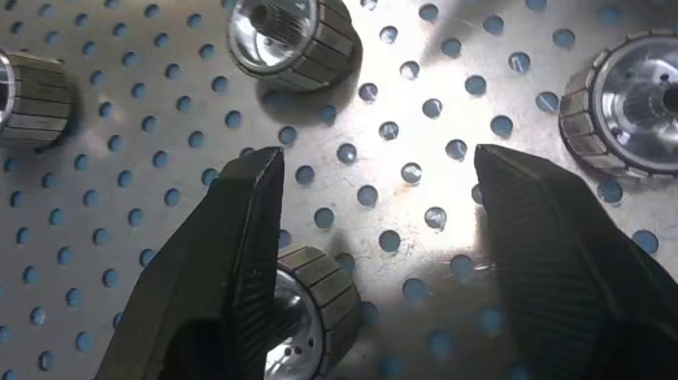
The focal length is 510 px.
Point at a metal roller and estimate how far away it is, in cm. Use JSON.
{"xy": [16, 95], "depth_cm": 17.7}
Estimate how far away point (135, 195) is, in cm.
17.9
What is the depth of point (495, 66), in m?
0.152
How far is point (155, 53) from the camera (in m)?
0.196
